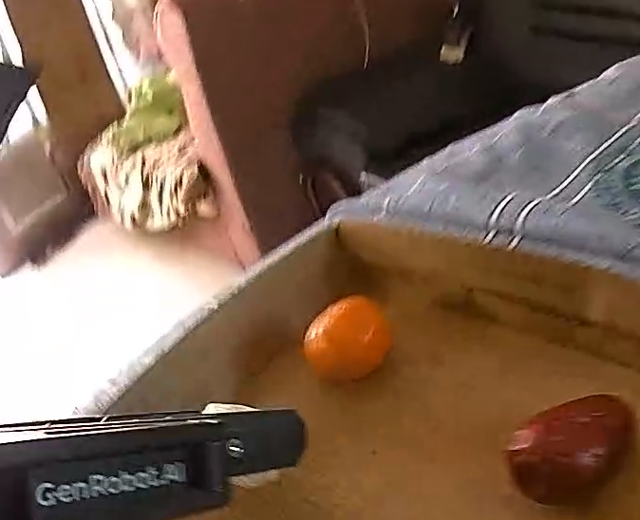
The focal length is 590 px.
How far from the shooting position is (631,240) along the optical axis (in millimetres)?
264

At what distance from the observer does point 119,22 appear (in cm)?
302.5

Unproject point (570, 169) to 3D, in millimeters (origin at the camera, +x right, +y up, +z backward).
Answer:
(151, 64, -343)

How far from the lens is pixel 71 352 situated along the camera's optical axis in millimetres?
1928

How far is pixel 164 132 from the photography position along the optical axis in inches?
86.53

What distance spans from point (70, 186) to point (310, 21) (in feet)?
6.91

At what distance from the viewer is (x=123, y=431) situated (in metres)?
0.10

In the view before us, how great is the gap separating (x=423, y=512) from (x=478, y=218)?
181mm

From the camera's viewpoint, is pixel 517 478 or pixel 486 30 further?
pixel 486 30

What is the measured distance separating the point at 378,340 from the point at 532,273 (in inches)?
2.61

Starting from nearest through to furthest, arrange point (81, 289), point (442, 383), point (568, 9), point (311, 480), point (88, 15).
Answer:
1. point (311, 480)
2. point (442, 383)
3. point (568, 9)
4. point (81, 289)
5. point (88, 15)

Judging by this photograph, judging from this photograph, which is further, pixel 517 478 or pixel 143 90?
pixel 143 90

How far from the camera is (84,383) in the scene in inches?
68.23

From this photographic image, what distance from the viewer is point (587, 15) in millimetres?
1260

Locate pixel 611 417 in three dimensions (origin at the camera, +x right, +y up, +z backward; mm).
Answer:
(88, -45, -156)

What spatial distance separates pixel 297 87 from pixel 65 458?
1484 mm

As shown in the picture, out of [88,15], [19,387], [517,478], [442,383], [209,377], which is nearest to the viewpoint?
[517,478]

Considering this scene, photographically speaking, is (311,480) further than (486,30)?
No

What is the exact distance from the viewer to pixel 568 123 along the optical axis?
393 mm

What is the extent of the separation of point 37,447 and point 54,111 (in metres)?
3.30

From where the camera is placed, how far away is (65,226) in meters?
3.01

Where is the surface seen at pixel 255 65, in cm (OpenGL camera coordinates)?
(-17.7, 49.5, -141.2)

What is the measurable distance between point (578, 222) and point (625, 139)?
0.12 m
